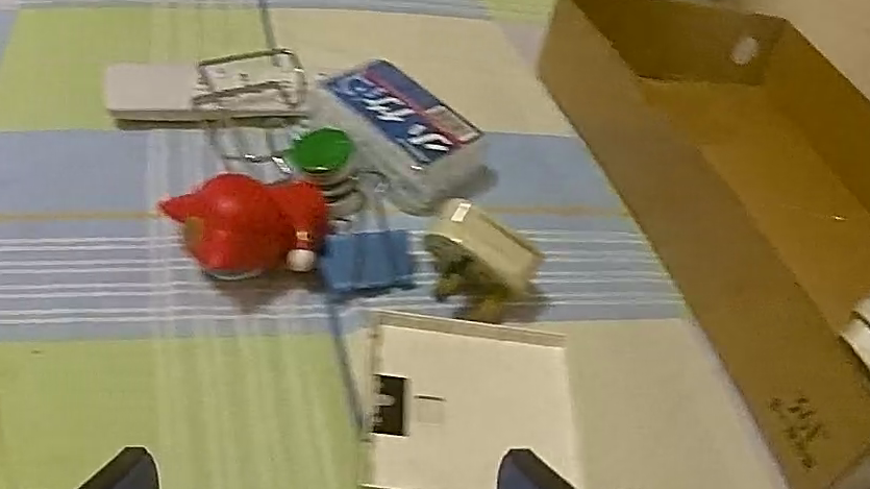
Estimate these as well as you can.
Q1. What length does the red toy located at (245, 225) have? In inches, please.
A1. Around 2.5 in

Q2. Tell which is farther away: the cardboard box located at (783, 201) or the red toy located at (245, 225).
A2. The cardboard box

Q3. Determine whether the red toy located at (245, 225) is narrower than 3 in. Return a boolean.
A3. True

